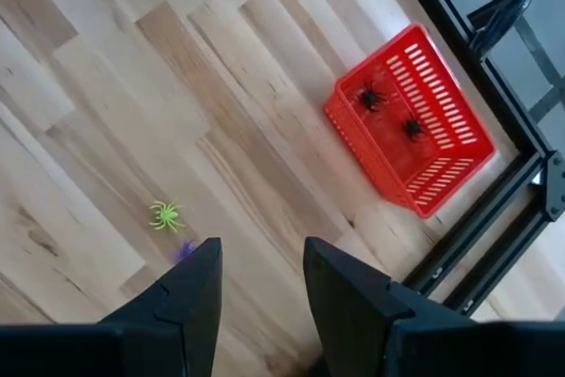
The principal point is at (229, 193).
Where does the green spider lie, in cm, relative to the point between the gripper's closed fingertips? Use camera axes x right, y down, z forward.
(-7.4, 0.4, 21.1)

